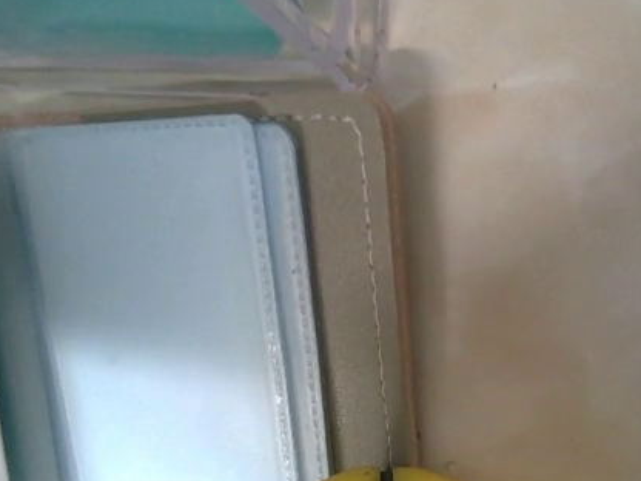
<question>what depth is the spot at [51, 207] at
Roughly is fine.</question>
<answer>12 cm</answer>
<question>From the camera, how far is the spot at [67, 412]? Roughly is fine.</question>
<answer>13 cm</answer>
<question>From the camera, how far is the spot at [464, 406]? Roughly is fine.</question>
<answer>9 cm</answer>
